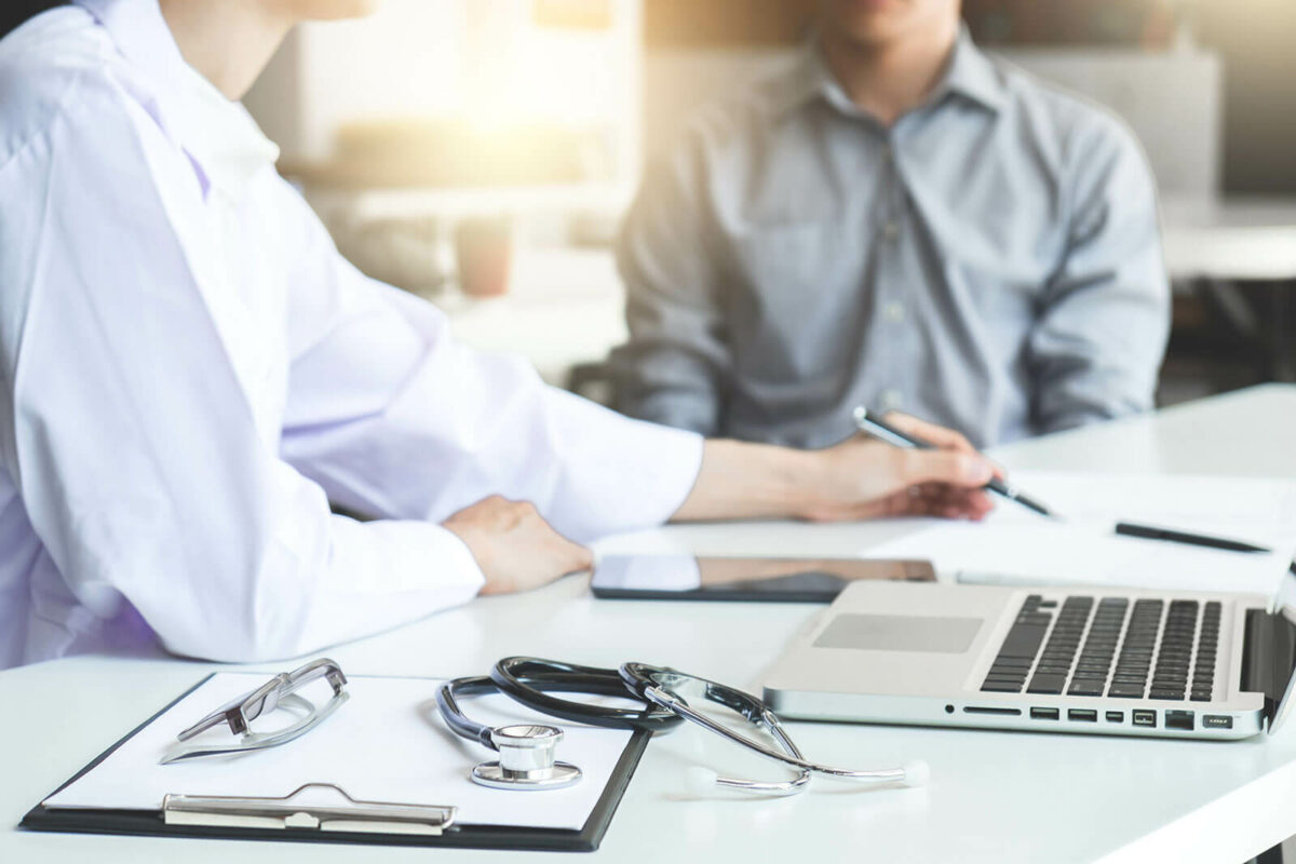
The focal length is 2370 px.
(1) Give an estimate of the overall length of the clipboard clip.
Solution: I make the clipboard clip about 11.4cm.
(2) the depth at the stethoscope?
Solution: Around 103.1cm.
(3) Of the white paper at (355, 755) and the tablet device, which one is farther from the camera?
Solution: The tablet device, I'd say.
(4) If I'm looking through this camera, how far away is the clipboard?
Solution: The camera is 93.0cm from the clipboard.
